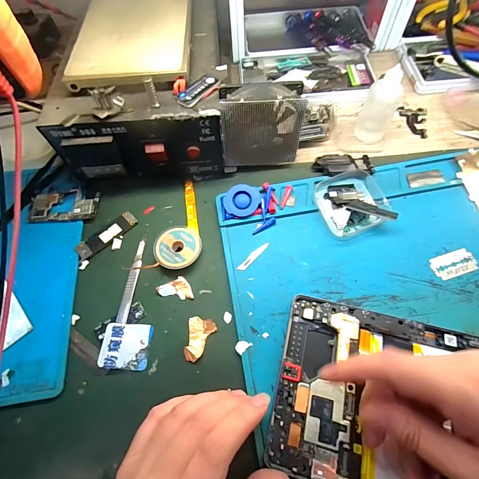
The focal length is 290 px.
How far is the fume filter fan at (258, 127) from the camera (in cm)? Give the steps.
Edges: (262, 82), (262, 166)
Real size ≈ 8.6 cm
Apparent size = 166 − 82 = 84 px
Distance = focal length × real size / apparent size = 290 × 8.6 / 84 = 29.7 cm
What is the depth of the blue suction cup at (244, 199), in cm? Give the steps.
Edges: (222, 201), (261, 201)
Real size ≈ 4.0 cm
Apparent size = 261 − 222 = 39 px
Distance = focal length × real size / apparent size = 290 × 4.0 / 39 = 29.7 cm
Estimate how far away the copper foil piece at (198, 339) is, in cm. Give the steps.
Edges: (199, 317), (192, 363)
Real size ≈ 4.0 cm
Apparent size = √((199 − 192)² + (363 − 317)²) = 47 px
Distance = focal length × real size / apparent size = 290 × 4.0 / 47 = 24.7 cm
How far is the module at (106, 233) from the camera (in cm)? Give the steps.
Edges: (78, 256), (134, 216)
Real size ≈ 7.1 cm
Apparent size = √((134 − 78)² + (256 − 216)²) = 69 px
Distance = focal length × real size / apparent size = 290 × 7.1 / 69 = 29.8 cm
